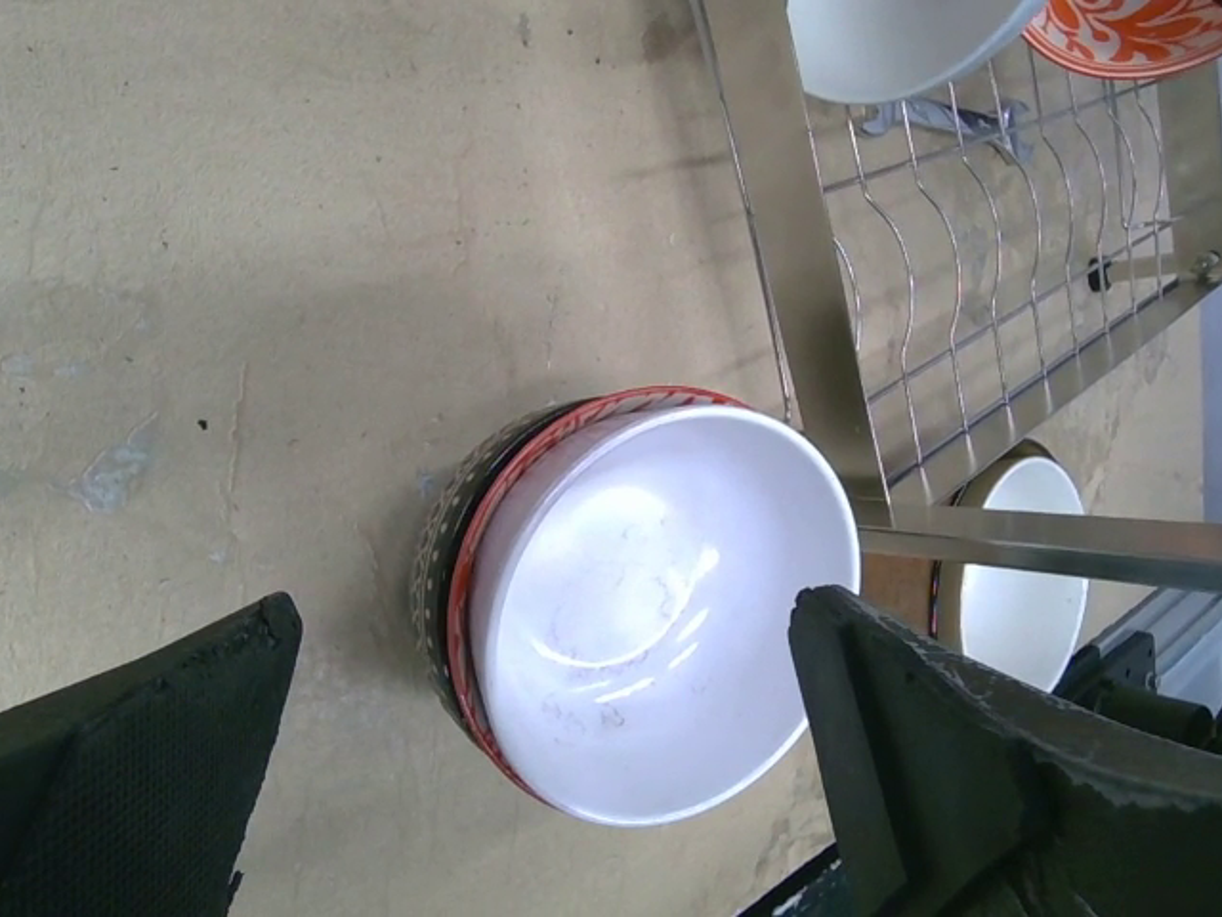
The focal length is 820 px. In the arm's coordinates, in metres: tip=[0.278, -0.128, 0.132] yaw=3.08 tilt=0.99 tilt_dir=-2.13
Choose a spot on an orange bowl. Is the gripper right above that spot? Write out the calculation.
Orange bowl: pixel (1116, 39)
Where the gripper would land: (334, 546)
Offset right in the picture ≈ 0.268 m
Offset up in the picture ≈ 0.193 m
Picture right, in the arm's axes = (cos(yaw), sin(yaw)) = (cos(3.08), sin(3.08)) = (-0.998, 0.062)
Picture up, in the arm's axes = (-sin(yaw), cos(yaw)) = (-0.062, -0.998)
Move = offset right × picture right + offset up × picture up = 0.268 × (-0.998, 0.062) + 0.193 × (-0.062, -0.998) = (-0.279, -0.176) m
Goal = tip + move = (0.278, -0.128) + (-0.279, -0.176) = (-0.001, -0.304) m
Length of the move = √((-0.279)² + (-0.176)²) = 0.330 m
Lined up (within 0.02 m)? 0.330 ≥ 0.02, so no
